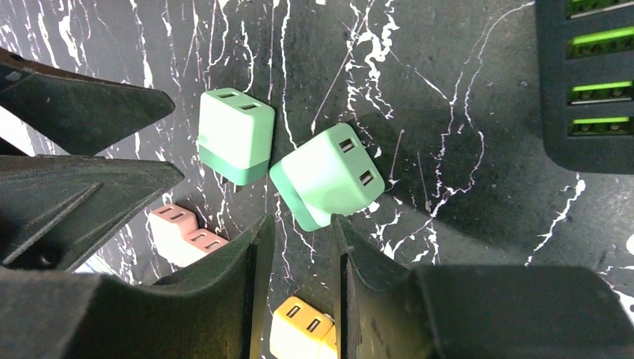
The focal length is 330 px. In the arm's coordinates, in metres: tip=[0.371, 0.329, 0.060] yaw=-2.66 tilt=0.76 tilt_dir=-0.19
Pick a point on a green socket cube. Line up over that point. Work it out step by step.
Green socket cube: at (327, 179)
Spot straight below the gripper: (319, 208)
Error right in the image ≈ 0.004 m
Error up in the image ≈ 0.017 m
Image right, in the arm's axes = (cos(yaw), sin(yaw)) = (cos(-2.66), sin(-2.66)) = (-0.886, -0.463)
Image up, in the arm's axes = (-sin(yaw), cos(yaw)) = (0.463, -0.886)
Move = error right × image right + error up × image up = 0.004 × (-0.886, -0.463) + 0.017 × (0.463, -0.886) = (0.004, -0.017) m
Target = tip + move = (0.371, 0.329) + (0.004, -0.017) = (0.375, 0.312) m
Distance to move = √(0.004² + (-0.017)²) = 0.017 m
Lined up before moving (within 0.02 m)? 0.017 < 0.02, so yes
